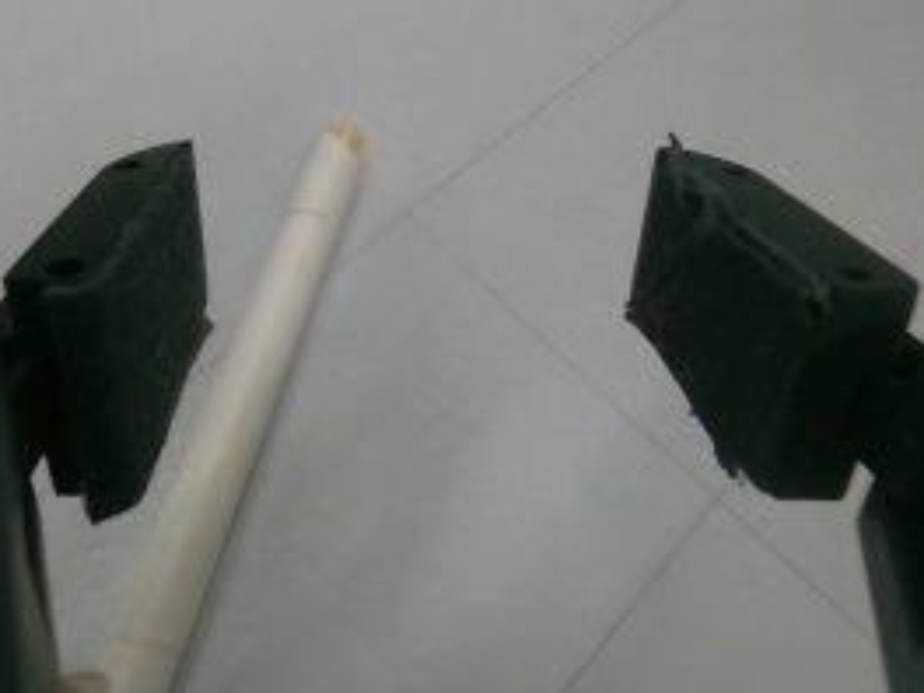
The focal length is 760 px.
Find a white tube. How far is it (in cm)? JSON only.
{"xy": [145, 645], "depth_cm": 12.8}
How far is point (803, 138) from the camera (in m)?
0.206
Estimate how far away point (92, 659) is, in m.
0.133
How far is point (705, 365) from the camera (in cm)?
9.5
